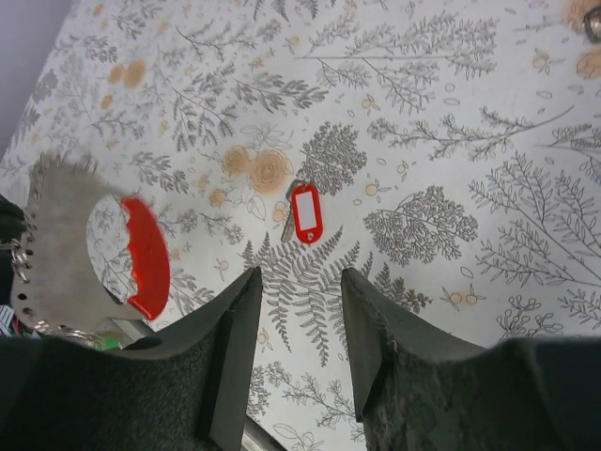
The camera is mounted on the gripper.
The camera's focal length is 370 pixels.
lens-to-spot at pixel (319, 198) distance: 0.292 m
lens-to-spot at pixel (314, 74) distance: 0.320 m
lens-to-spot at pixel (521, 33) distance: 0.245 m
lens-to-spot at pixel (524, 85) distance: 0.238 m
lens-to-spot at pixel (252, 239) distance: 0.315 m
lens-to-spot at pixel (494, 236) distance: 0.228 m
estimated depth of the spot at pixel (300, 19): 0.341 m
